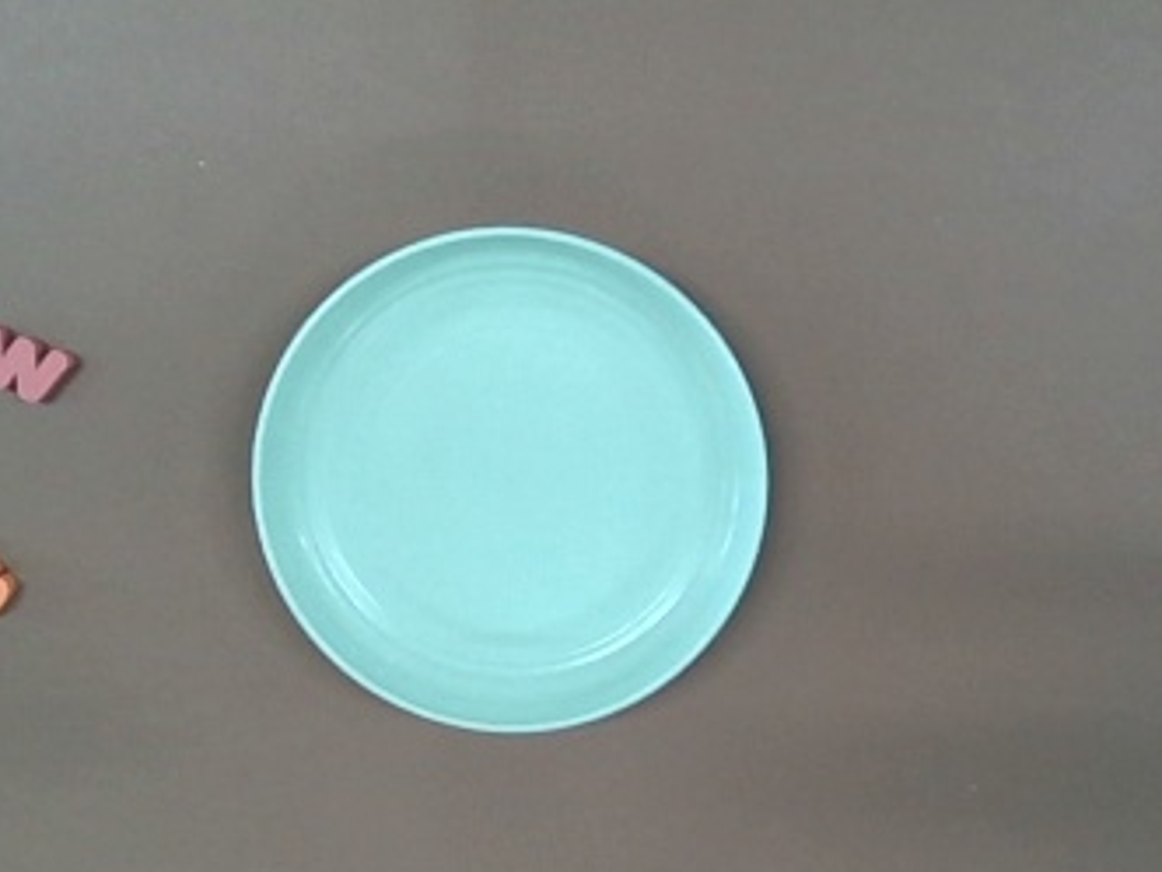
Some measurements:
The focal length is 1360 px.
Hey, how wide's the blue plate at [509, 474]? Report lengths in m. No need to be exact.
0.20
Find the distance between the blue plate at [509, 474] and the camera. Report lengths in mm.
541
